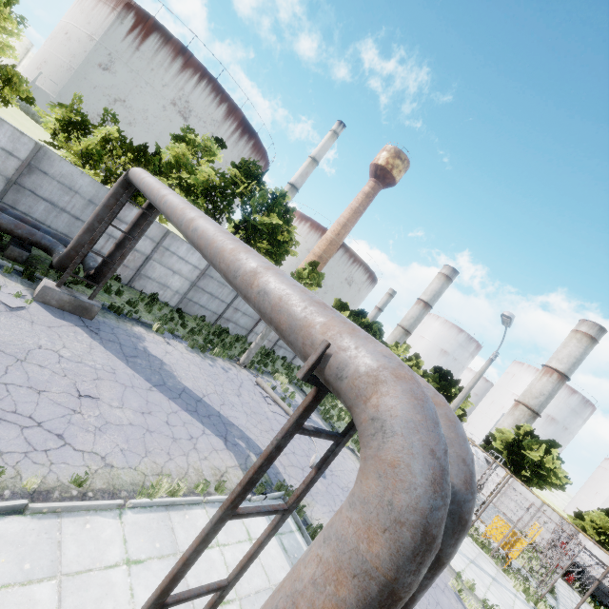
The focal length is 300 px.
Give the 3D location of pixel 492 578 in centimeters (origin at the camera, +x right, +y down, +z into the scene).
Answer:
(934, 1360, 1514)

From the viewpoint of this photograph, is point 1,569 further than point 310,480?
Yes

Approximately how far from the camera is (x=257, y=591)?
6.19 m

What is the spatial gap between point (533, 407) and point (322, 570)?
8973 cm

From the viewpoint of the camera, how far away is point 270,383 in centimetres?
1692

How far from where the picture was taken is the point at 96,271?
1080 centimetres

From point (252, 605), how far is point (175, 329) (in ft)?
36.5

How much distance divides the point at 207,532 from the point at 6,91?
18.7 meters

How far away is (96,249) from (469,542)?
83.6ft

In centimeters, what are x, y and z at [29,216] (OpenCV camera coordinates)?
(-1152, -369, 1278)

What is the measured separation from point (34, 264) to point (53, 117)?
7704 millimetres

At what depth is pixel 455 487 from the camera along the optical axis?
2.50 m

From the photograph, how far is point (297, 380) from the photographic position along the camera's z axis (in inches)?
893

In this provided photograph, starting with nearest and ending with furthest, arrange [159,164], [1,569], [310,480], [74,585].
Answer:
[310,480] → [1,569] → [74,585] → [159,164]

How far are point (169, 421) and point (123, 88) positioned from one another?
253 feet

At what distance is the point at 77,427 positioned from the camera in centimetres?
668

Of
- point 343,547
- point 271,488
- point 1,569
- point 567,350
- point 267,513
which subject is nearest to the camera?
point 343,547

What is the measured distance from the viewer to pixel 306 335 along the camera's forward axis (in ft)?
8.73

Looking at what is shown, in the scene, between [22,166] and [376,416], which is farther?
[22,166]

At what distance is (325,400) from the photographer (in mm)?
22469

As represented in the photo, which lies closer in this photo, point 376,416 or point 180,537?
point 376,416

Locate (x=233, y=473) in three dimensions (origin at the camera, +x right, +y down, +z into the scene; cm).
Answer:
(-206, 491, 885)

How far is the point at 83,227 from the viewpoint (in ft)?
33.0
